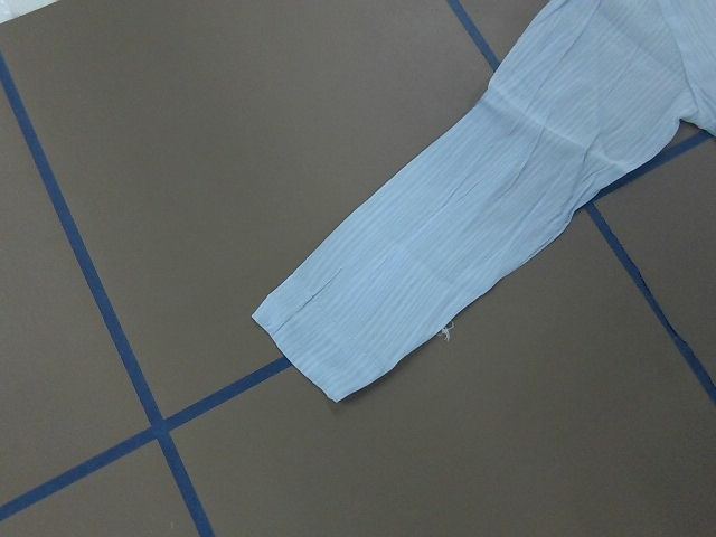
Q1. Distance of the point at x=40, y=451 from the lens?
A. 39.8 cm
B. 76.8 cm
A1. A

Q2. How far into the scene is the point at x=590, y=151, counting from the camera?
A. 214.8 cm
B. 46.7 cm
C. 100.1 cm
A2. B

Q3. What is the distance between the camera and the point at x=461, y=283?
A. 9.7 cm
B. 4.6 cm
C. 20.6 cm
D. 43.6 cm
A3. D

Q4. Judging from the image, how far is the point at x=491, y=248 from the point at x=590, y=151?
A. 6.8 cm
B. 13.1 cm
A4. B

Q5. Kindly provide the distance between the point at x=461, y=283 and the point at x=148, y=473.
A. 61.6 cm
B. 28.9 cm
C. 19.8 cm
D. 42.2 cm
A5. B

